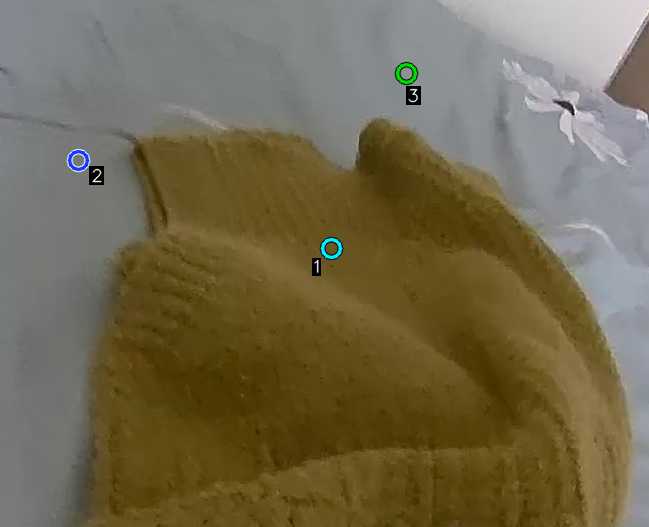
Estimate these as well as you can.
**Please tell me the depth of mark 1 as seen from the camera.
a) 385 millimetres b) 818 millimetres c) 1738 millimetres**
a

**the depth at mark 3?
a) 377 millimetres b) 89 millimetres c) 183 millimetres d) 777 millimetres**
d

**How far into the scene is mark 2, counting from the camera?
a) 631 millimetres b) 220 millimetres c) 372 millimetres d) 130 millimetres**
c

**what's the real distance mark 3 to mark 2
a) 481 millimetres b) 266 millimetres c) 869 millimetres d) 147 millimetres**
a

